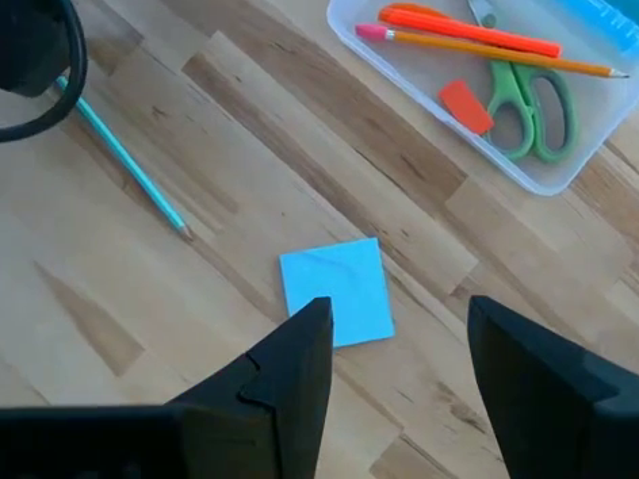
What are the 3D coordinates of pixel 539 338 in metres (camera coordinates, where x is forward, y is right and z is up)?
(0.077, 0.040, -0.018)

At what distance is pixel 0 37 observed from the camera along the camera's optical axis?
0.844 ft

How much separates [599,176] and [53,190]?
43.4 cm

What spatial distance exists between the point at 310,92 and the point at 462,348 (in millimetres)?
232

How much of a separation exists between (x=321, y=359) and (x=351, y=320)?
25.1 cm

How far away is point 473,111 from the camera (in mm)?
323

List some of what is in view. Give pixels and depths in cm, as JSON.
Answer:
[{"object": "green-handled scissors", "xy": [535, 110], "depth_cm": 31.3}, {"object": "pencil", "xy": [507, 54], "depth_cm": 31.5}]

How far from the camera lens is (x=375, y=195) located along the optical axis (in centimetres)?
33.9

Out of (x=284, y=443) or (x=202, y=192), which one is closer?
(x=284, y=443)

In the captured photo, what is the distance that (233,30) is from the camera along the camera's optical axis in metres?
0.362

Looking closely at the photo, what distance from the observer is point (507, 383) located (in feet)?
0.264

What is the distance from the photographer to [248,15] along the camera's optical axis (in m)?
0.361

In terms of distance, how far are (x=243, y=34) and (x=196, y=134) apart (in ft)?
0.293

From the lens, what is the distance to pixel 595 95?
0.316 metres

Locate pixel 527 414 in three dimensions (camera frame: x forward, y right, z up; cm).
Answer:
(7.3, 3.6, -3.0)

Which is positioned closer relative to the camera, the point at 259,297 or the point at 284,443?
the point at 284,443

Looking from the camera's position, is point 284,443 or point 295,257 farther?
point 295,257

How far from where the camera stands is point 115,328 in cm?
36.0
